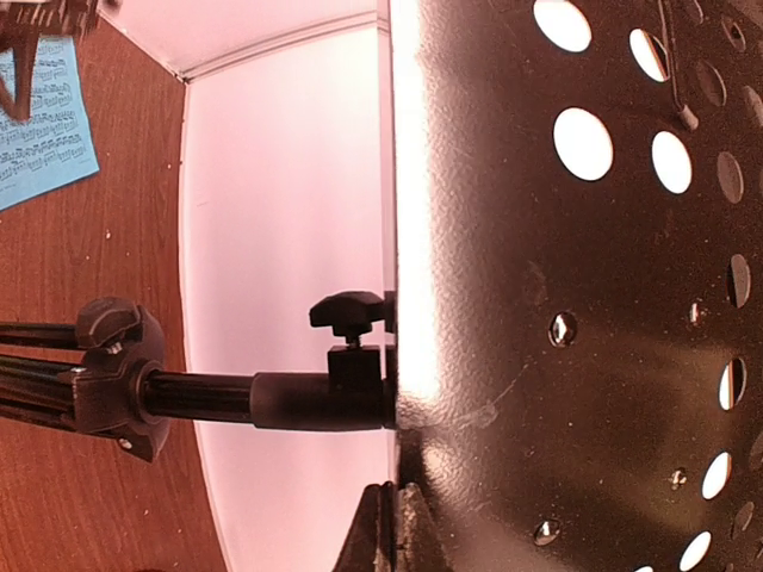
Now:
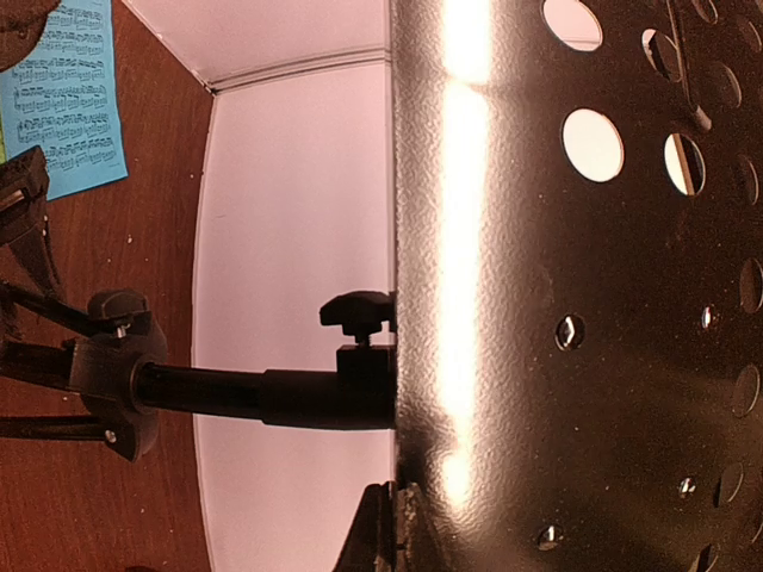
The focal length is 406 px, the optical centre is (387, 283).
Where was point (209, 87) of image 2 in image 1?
[180, 76]
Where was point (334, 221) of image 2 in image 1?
[317, 194]
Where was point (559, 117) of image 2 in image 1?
moved
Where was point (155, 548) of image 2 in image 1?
[164, 550]
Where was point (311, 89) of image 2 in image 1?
[283, 66]
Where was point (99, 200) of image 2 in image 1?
[72, 198]
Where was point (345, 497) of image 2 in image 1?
[354, 481]
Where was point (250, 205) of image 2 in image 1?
[231, 189]
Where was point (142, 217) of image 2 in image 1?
[119, 211]
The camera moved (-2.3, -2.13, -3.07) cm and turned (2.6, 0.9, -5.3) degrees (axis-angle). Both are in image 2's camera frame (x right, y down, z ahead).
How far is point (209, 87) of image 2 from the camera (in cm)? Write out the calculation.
Match in image 1: (180, 76)
Lens distortion: too large to triangulate
Depth by eye ~ 73.0 cm
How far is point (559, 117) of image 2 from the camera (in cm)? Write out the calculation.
Match in image 1: it moved, so can't triangulate
Depth by eye ~ 9.9 cm
